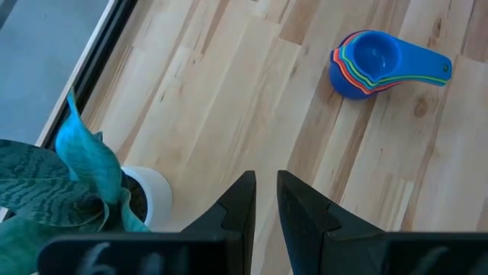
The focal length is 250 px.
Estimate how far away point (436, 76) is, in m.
0.31
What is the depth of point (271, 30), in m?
0.39
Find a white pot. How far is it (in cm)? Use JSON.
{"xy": [153, 182], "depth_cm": 31.6}
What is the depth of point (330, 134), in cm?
36.4
